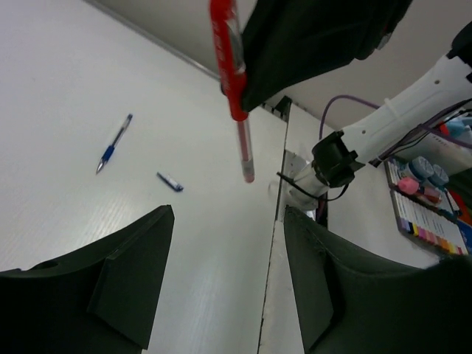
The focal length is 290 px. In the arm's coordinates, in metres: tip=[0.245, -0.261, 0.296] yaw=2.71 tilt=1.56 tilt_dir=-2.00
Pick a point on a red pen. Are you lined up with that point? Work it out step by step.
Red pen: at (223, 11)
Going straight down, the gripper lands at: (136, 330)
Offset right in the image ≈ -0.033 m, ignoring height (the point only appears right of the landing spot because of the viewpoint)
Offset up in the image ≈ 0.029 m
Image right, in the arm's axes = (cos(yaw), sin(yaw)) = (cos(2.71), sin(2.71)) = (-0.908, 0.418)
Image up, in the arm's axes = (-sin(yaw), cos(yaw)) = (-0.418, -0.908)
Move = offset right × image right + offset up × image up = -0.033 × (-0.908, 0.418) + 0.029 × (-0.418, -0.908) = (0.018, -0.040) m
New position = tip + move = (0.245, -0.261) + (0.018, -0.040) = (0.263, -0.301) m
Length of the move = √(0.018² + (-0.040)²) = 0.044 m
Lined up (within 0.02 m)? 0.044 ≥ 0.02, so no
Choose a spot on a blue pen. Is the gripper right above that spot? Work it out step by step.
Blue pen: at (110, 149)
Going straight down, the gripper lands at: (136, 330)
Offset right in the image ≈ -0.096 m
Offset up in the image ≈ 0.249 m
Image right, in the arm's axes = (cos(yaw), sin(yaw)) = (cos(2.71), sin(2.71)) = (-0.908, 0.418)
Image up, in the arm's axes = (-sin(yaw), cos(yaw)) = (-0.418, -0.908)
Move = offset right × image right + offset up × image up = -0.096 × (-0.908, 0.418) + 0.249 × (-0.418, -0.908) = (-0.017, -0.266) m
New position = tip + move = (0.245, -0.261) + (-0.017, -0.266) = (0.228, -0.527) m
Length of the move = √((-0.017)² + (-0.266)²) = 0.267 m
Lined up (within 0.02 m)? 0.267 ≥ 0.02, so no
